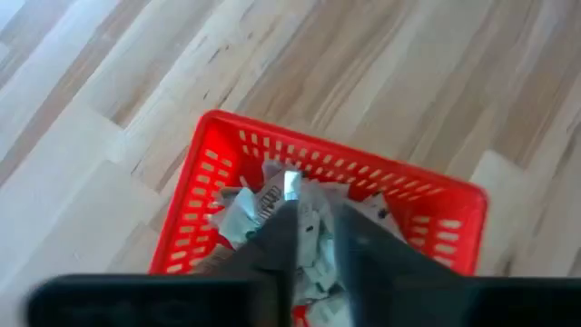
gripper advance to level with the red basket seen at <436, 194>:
6.0 cm
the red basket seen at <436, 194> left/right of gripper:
right
